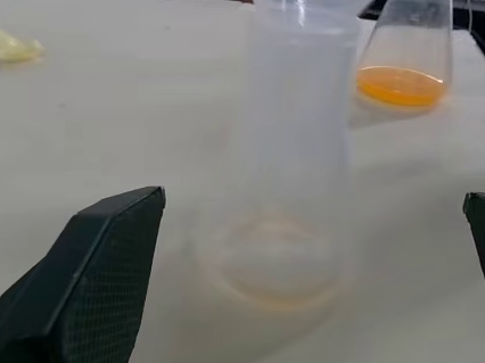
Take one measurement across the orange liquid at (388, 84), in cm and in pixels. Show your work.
Physical size ≈ 8.3 cm
Edge pixels: (357, 80), (444, 93)
Size in pixels = √((444 − 357)² + (93 − 80)²) = 88 px
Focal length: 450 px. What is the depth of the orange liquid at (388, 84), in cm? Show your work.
Depth = focal length × physical size / size in pixels = 450 × 8.3 / 88 = 42.4 cm
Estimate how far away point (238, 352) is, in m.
0.174
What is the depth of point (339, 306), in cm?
20.1
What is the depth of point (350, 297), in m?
0.206
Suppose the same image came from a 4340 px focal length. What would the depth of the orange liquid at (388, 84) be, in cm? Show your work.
Depth = focal length × physical size / size in pixels = 4340 × 8.3 / 88 = 409.3 cm
